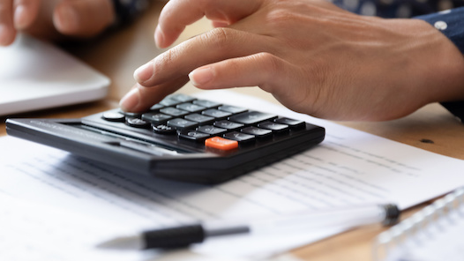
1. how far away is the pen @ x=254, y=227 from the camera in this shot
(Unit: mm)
430 mm
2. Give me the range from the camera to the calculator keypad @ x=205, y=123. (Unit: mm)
546 mm
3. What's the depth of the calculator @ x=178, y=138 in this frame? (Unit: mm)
525 mm
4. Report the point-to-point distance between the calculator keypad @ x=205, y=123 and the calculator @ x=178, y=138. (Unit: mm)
27 mm
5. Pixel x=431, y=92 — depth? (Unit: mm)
603 mm
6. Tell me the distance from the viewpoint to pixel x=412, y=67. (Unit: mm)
598 mm
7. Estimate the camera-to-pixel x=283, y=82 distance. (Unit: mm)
563 mm
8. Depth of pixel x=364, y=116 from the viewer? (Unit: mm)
598 mm
